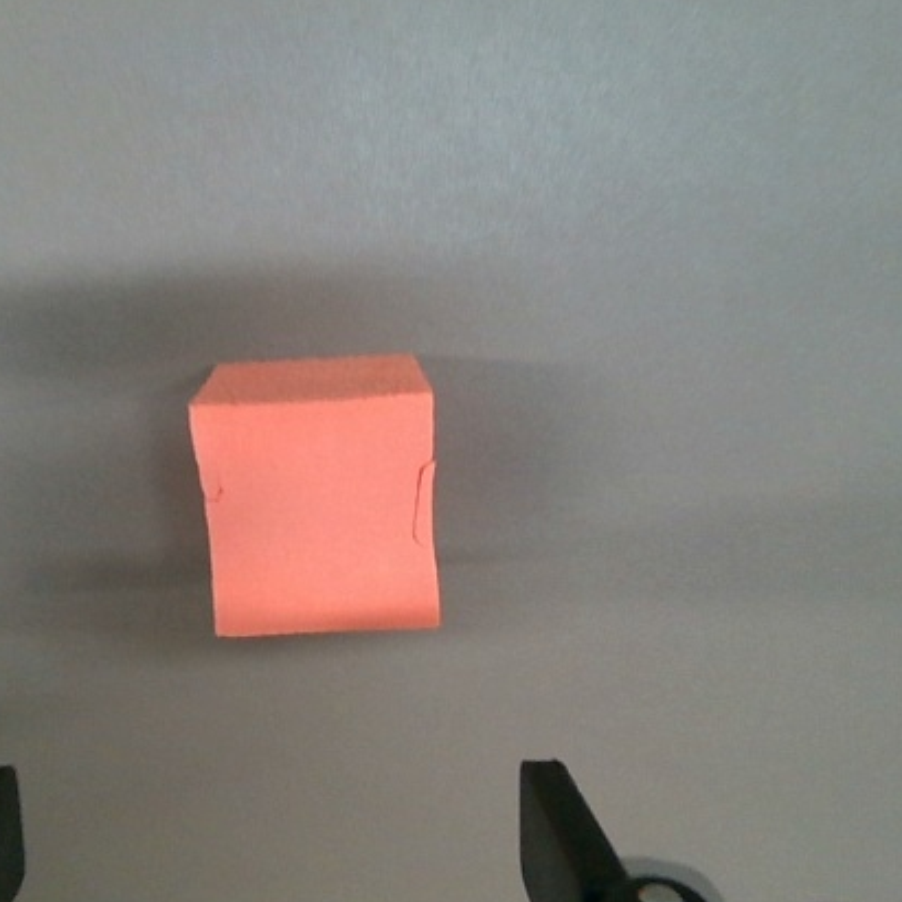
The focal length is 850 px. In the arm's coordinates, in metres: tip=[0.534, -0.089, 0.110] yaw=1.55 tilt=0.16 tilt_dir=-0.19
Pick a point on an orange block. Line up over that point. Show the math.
Orange block: pixel (317, 497)
Spot straight below the gripper: (291, 627)
Offset right in the image ≈ 0.007 m
Offset up in the image ≈ 0.036 m
Image right, in the arm's axes = (cos(yaw), sin(yaw)) = (cos(1.55), sin(1.55)) = (0.021, 1.000)
Image up, in the arm's axes = (-sin(yaw), cos(yaw)) = (-1.000, 0.021)
Move = offset right * image right + offset up * image up = 0.007 * (0.021, 1.000) + 0.036 * (-1.000, 0.021) = (-0.036, 0.008) m
Goal = tip + move = (0.534, -0.089) + (-0.036, 0.008) = (0.498, -0.081) m
Length of the move = sqrt((-0.036)^2 + 0.008^2) = 0.037 m
Already lined up (within 0.02 m)? 0.037 >= 0.02, so no
